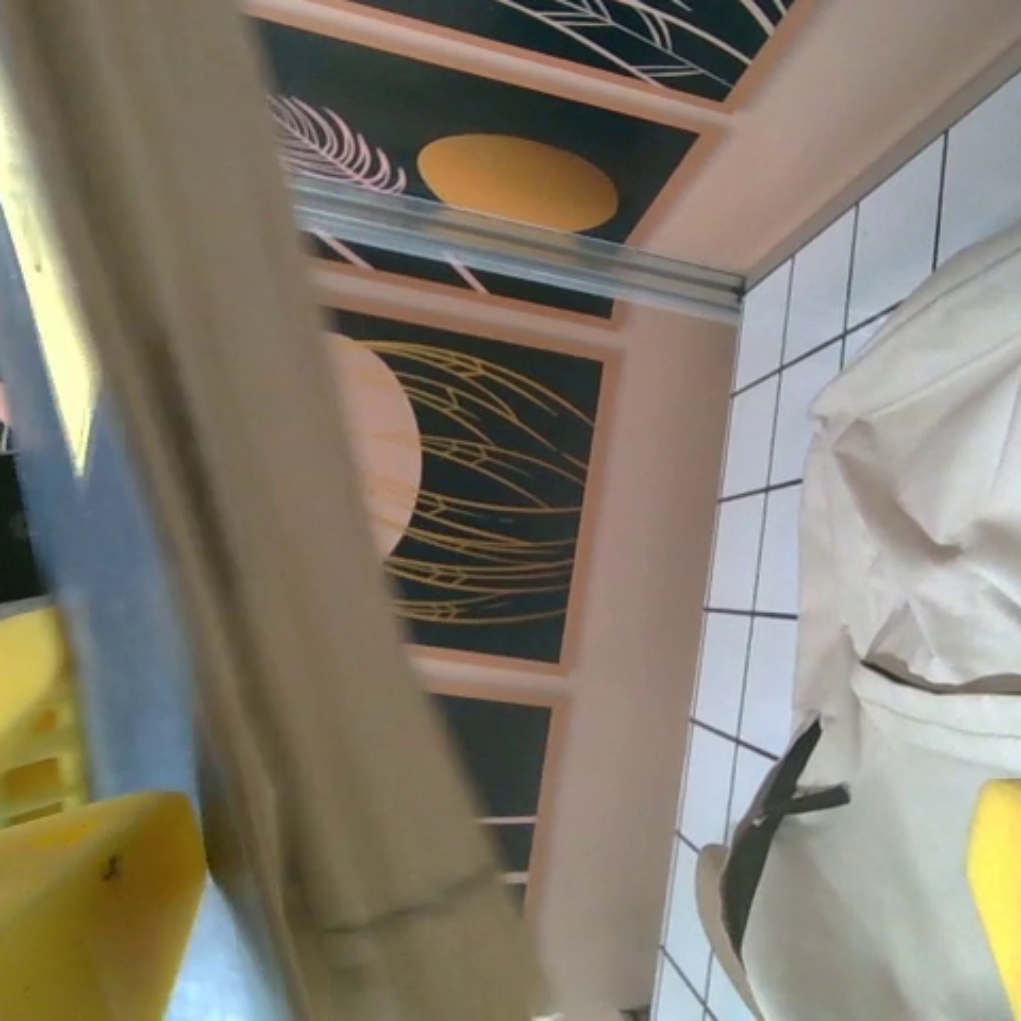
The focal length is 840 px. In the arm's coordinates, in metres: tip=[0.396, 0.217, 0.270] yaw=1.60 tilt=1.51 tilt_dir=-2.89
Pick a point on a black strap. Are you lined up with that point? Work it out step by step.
Black strap: at (781, 798)
Going straight down, the gripper lands: right of the picture
Gap right in the picture ≈ -0.308 m
Gap up in the picture ≈ 0.221 m
Picture right, in the arm's axes = (cos(yaw), sin(yaw)) = (cos(1.60), sin(1.60)) = (-0.029, 1.000)
Picture up, in the arm's axes = (-sin(yaw), cos(yaw)) = (-1.000, -0.029)
Move = gap right * picture right + gap up * picture up = -0.308 * (-0.029, 1.000) + 0.221 * (-1.000, -0.029) = (-0.212, -0.314) m
Goal = tip + move = (0.396, 0.217) + (-0.212, -0.314) = (0.184, -0.097) m
Length of the move = sqrt((-0.212)^2 + (-0.314)^2) = 0.379 m
Lined up (within 0.02 m)? 0.379 >= 0.02, so no
